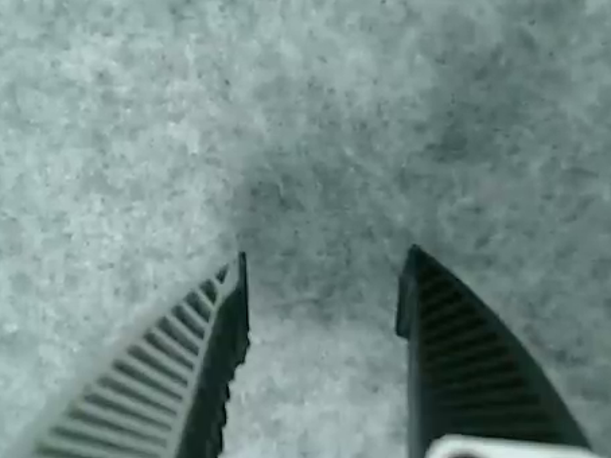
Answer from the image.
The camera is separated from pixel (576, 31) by 4.2 in.
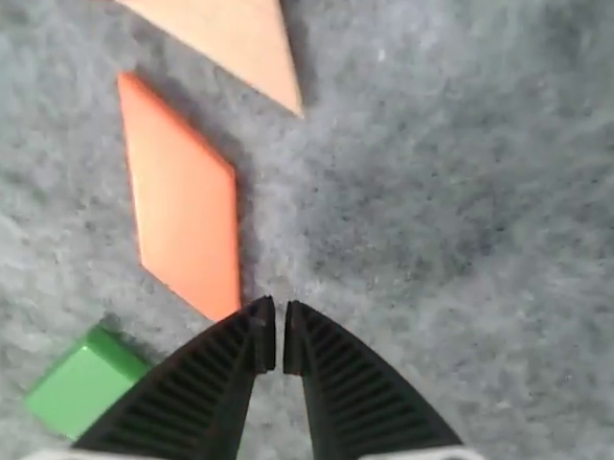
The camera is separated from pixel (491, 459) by 6.3 in.
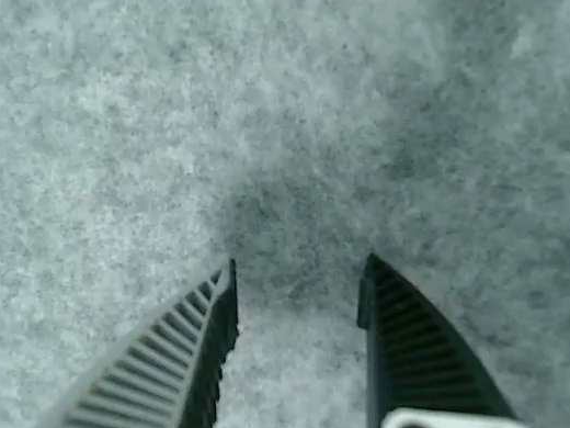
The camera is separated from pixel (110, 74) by 4.7 in.
